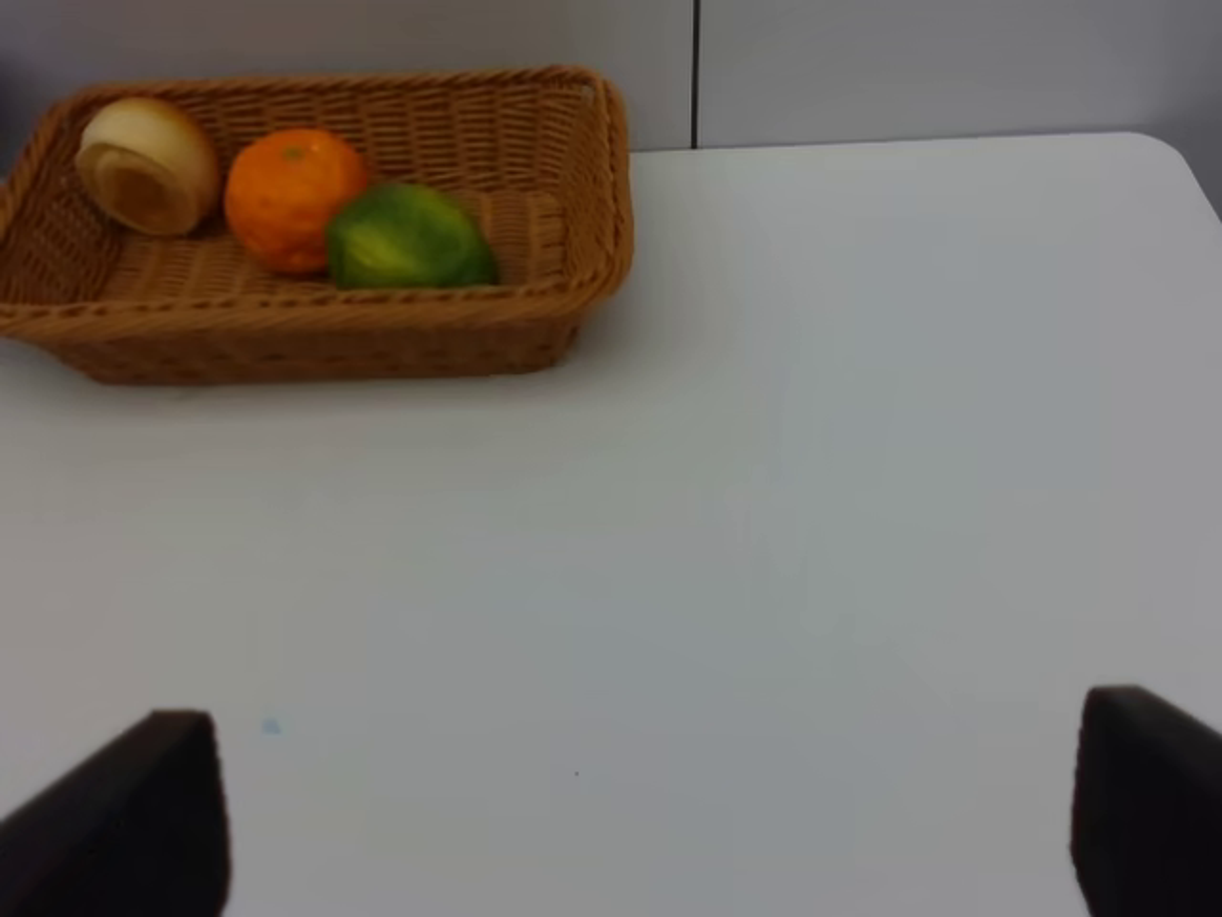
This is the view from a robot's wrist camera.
For horizontal centring in the image, the green fruit at pixel column 405, row 234 has to move to the right.
Measured along the camera's axes, the move that sends the green fruit at pixel column 405, row 234 to where the tan basket at pixel column 527, row 144 is comes to 4.6 cm right, 7.1 cm up and 11.5 cm forward.
